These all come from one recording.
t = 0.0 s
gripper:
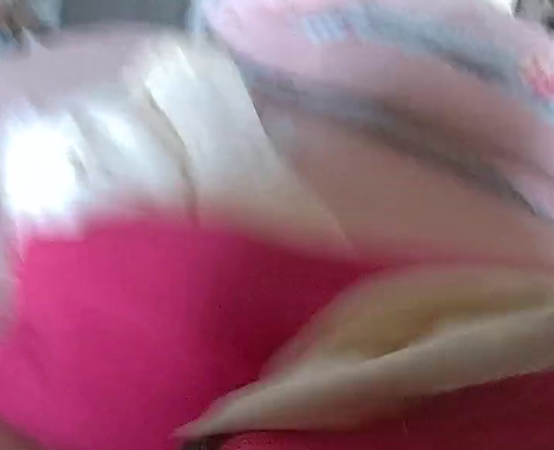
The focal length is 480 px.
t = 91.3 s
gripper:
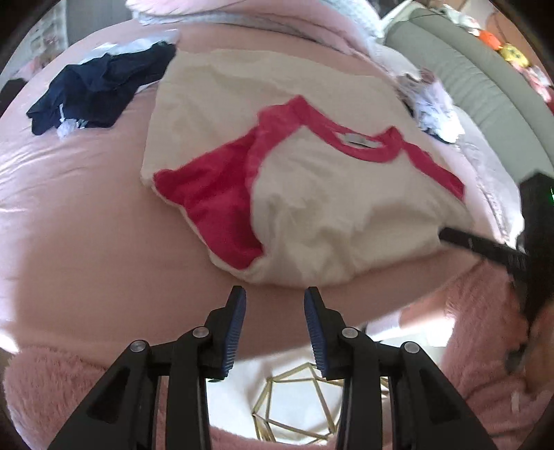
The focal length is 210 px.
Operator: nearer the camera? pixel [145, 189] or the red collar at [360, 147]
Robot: pixel [145, 189]
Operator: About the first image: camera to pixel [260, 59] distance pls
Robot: about 82.1 centimetres
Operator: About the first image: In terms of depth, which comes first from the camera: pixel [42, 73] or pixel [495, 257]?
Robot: pixel [495, 257]
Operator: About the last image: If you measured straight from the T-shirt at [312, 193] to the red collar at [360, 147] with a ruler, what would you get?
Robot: about 13.0 centimetres
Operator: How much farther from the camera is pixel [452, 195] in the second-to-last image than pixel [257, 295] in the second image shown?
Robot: 62.2 centimetres
